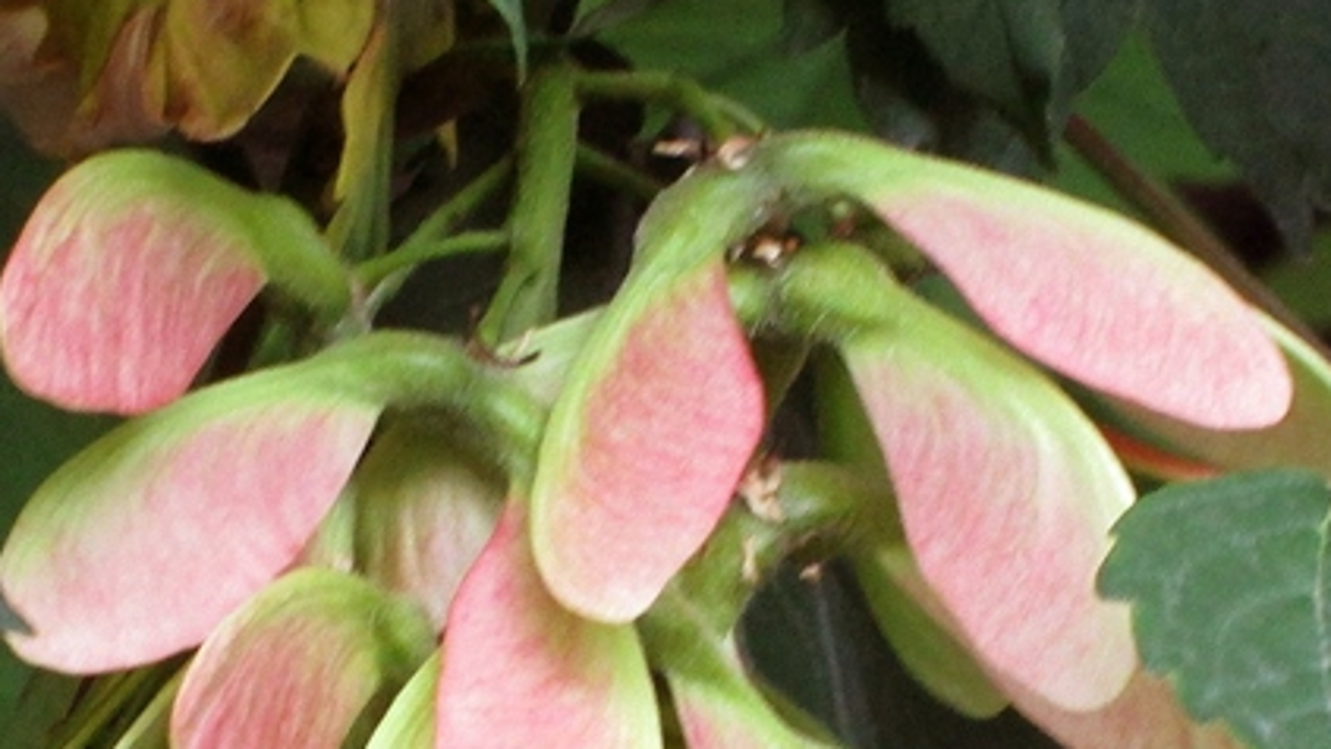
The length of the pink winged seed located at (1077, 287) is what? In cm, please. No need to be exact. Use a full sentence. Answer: The true length of the pink winged seed located at (1077, 287), not its pixel size, is 4 centimeters.
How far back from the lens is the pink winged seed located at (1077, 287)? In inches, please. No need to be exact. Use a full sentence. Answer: From where the picture was taken, the pink winged seed located at (1077, 287) is about 12 inches away.
